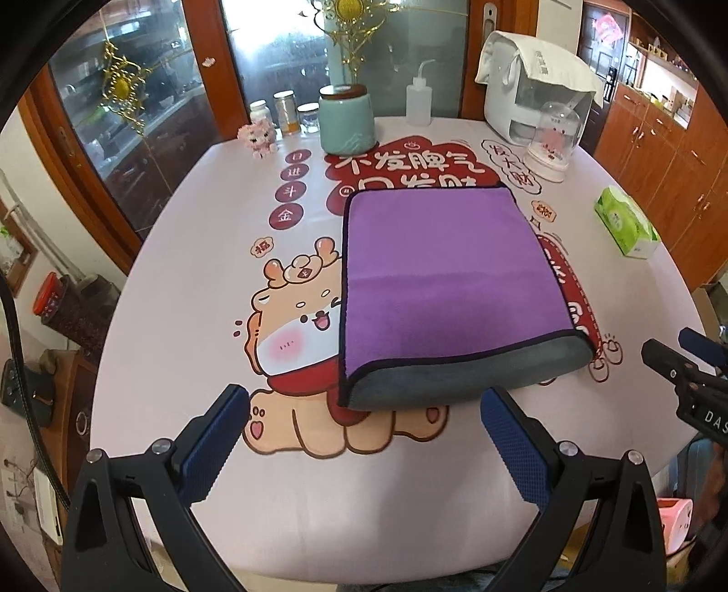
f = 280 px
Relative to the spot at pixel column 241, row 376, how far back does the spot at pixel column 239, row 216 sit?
14.2 cm
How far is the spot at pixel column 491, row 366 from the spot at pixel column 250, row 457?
25.9 cm
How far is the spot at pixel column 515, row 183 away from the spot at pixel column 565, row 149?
17.1 cm
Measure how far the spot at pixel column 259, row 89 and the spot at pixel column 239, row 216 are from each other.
44.3 cm
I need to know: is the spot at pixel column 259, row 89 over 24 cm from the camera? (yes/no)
Yes
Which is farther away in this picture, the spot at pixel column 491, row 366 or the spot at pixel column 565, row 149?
The spot at pixel column 565, row 149
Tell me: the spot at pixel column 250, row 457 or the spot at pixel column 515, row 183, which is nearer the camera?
The spot at pixel column 250, row 457
